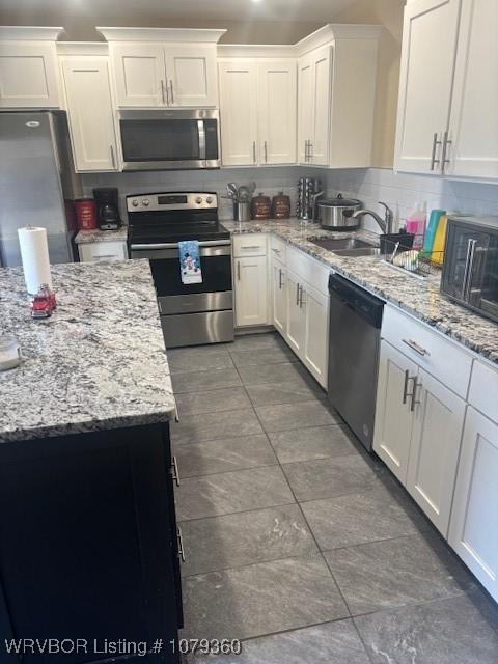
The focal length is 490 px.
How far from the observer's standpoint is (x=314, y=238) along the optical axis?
3432 millimetres

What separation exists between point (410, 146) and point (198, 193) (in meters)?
2.07

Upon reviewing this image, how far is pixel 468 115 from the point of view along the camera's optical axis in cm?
196

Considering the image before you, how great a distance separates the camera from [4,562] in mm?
1213

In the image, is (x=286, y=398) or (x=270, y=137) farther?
(x=270, y=137)

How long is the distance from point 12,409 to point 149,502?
398mm

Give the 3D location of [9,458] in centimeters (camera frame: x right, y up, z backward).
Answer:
(-55, -29, -112)

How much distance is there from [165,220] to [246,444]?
2.19 m

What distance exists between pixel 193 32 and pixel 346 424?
2869 millimetres

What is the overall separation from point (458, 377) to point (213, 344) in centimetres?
251

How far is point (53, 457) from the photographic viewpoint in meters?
1.15

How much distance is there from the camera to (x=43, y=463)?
1152 millimetres

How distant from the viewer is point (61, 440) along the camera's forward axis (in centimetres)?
113

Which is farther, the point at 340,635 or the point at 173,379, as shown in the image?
the point at 173,379

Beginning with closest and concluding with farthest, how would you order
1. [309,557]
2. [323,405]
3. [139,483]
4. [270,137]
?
1. [139,483]
2. [309,557]
3. [323,405]
4. [270,137]

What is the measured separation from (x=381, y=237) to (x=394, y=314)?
0.82 metres

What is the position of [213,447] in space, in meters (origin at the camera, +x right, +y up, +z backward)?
(-0.19, -0.61, -2.58)

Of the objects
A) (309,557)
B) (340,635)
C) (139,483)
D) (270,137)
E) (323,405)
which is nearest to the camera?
(139,483)

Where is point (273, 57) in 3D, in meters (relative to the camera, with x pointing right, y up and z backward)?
(0.19, 2.09, -3.74)

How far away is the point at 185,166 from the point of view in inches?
148

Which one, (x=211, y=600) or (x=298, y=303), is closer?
(x=211, y=600)

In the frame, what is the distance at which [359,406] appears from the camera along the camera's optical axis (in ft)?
8.18

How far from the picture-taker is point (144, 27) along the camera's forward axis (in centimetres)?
369
